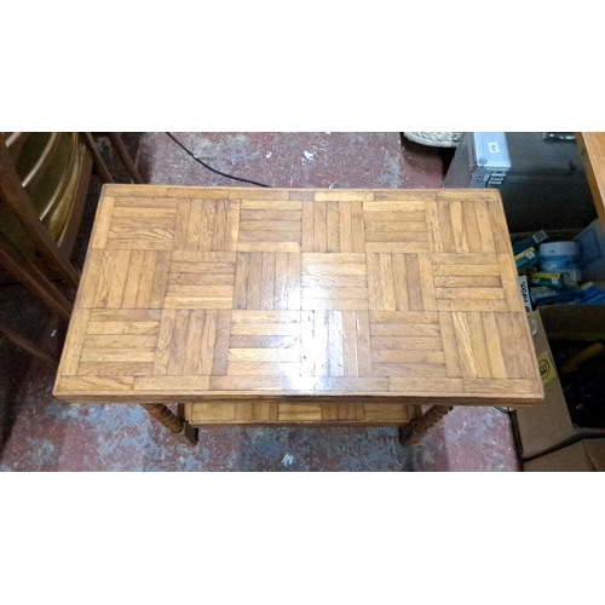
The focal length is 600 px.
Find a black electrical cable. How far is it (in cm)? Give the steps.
Position in the image: (211, 167)
Endpoints: (166, 133), (270, 186)
Span in the image = sqrt((270 - 166)**2 + (186 - 133)**2) = 117 px
Physical span ~ 35.2 cm
Distance = focal length * physical span / span in the image = 600 * 35.2 / 117 = 180.5 cm
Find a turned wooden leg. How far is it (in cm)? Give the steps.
Position in the image: (172, 422)
Endpoints: (142, 403), (196, 442)
Span in the image = sqrt((196 - 142)**2 + (442 - 403)**2) = 67 px
Physical span ~ 14.1 cm
Distance = focal length * physical span / span in the image = 600 * 14.1 / 67 = 126.3 cm
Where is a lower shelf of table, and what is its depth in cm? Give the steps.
Position in the image: (299, 414)
Endpoints: (185, 414), (420, 414)
Span in the image = 420 - 185 = 235 px
Physical span ~ 50.4 cm
Distance = focal length * physical span / span in the image = 600 * 50.4 / 235 = 128.7 cm
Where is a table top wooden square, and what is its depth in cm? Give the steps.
Position in the image: (298, 298)
Endpoints: (76, 298), (519, 301)
Span in the image = sqrt((519 - 76)**2 + (301 - 298)**2) = 443 px
Physical span ~ 81.0 cm
Distance = focal length * physical span / span in the image = 600 * 81.0 / 443 = 109.7 cm
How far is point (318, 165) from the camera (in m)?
1.792
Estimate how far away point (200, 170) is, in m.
1.779
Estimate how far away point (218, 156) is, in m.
1.808
